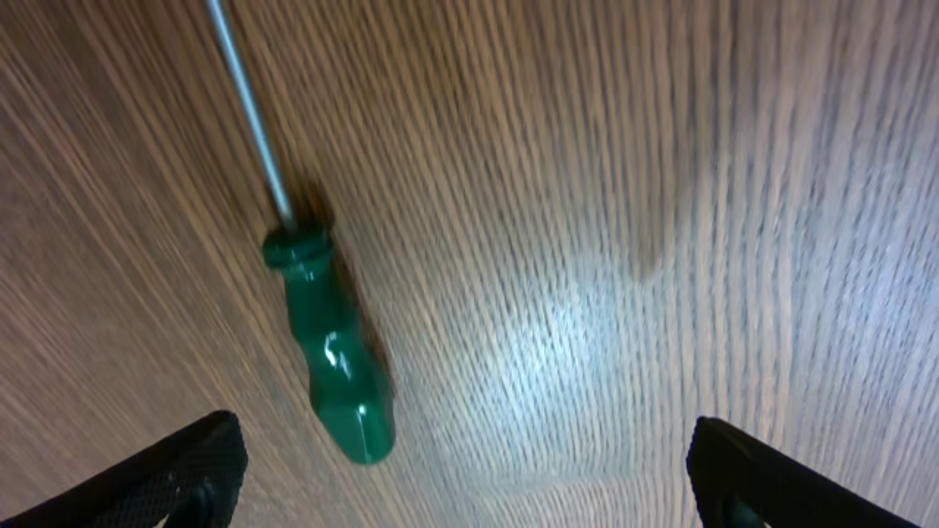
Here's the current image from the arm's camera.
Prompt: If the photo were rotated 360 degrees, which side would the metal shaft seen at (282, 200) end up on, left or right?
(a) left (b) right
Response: (a)

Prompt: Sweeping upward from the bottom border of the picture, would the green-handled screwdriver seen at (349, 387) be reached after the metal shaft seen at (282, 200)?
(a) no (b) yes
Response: (a)

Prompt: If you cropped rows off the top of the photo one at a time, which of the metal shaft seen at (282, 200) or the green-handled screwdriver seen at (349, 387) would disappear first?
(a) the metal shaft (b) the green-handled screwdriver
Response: (a)

